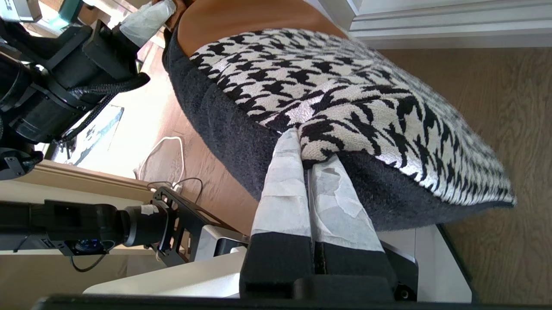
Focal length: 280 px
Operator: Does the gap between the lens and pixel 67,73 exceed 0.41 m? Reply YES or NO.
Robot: NO
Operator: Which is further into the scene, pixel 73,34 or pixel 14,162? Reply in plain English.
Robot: Pixel 14,162 is the farther one.
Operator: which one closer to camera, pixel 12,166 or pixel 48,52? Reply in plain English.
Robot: Pretty sure it's pixel 48,52.
